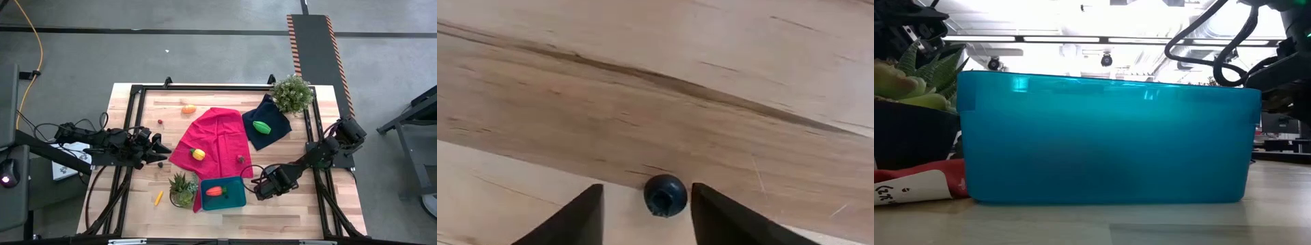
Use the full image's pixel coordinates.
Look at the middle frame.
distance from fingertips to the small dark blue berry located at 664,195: 4 mm
